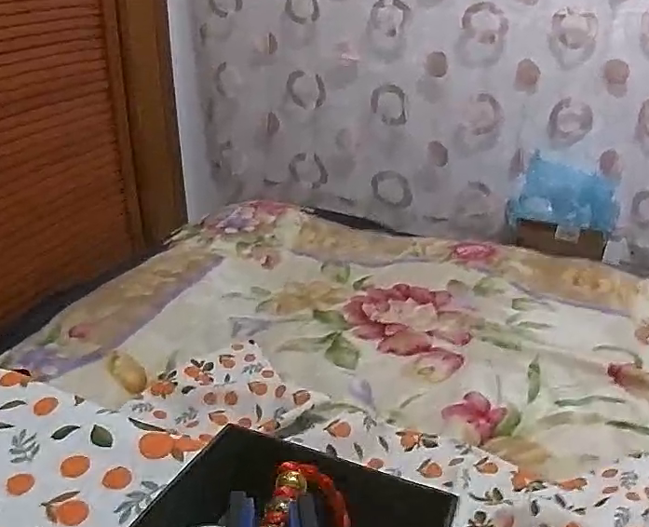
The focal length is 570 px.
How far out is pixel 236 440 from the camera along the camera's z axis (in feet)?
0.940

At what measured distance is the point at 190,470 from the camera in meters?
0.262

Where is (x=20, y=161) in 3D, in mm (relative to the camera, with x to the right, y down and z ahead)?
(-587, -224, 1012)

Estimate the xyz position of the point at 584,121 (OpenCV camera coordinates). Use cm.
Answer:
(88.3, -51.4, 178.6)

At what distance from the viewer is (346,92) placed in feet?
6.720

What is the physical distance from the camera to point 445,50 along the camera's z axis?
1866 mm

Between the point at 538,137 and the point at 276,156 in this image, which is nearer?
the point at 538,137

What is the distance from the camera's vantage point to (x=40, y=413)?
0.384 m

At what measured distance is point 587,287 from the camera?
118.1 centimetres

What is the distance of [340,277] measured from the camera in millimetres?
1265

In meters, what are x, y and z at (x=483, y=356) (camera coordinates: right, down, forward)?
(0.279, 0.154, 0.966)

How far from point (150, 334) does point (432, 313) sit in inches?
20.95

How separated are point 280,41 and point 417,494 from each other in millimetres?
2051

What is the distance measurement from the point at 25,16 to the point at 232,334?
2.506 feet

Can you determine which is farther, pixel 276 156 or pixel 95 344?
pixel 276 156

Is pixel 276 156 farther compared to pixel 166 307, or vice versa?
pixel 276 156

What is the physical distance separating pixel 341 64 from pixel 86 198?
1159 mm

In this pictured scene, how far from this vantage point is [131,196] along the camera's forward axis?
1350 millimetres

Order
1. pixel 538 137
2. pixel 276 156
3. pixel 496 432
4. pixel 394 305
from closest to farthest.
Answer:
pixel 496 432
pixel 394 305
pixel 538 137
pixel 276 156

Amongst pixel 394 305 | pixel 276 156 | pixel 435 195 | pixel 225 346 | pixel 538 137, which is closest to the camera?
pixel 225 346

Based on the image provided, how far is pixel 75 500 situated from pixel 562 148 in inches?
75.22

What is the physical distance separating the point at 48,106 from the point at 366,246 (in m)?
0.788

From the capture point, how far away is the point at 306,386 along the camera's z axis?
2.884 feet
